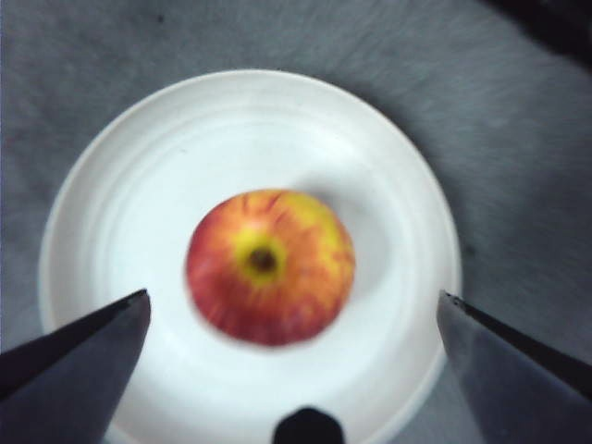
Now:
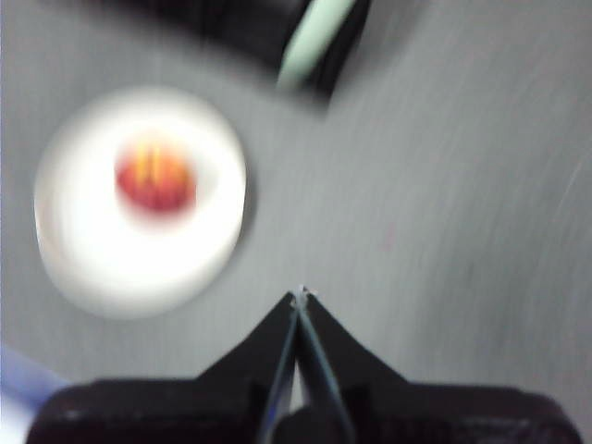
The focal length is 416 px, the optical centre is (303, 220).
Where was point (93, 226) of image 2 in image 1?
[151, 274]
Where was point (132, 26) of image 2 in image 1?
out of view
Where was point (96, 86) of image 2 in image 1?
out of view
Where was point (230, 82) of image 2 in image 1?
out of view
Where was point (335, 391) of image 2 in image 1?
on the gripper
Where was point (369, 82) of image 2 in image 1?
out of view
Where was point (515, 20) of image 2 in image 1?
out of view
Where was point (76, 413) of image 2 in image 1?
on the gripper
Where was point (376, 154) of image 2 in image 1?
out of view
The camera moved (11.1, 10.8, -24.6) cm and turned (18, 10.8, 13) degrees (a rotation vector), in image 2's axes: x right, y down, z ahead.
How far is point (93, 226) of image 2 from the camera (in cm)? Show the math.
In image 1: (151, 274)
Lens distortion: small
Corrected for the turn = (151, 274) rotated by (-18, -10.8, -13) degrees = (66, 482)
Disparity in y = 482 - 226 = 256 px
Pixels from centre = 482 - 220 = 262 px
Depth = (focal length × move down - pixels from centre × move ahead) / disparity = (416 × 10.8 - 262 × (-24.6)) / 256 = (4492.8 - (-6445.2)) / 256 = 10938 / 256 = 42.7 cm
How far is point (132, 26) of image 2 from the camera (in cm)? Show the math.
In image 1: out of view, so can't triangulate
Estimated depth ≈ 52.9 cm
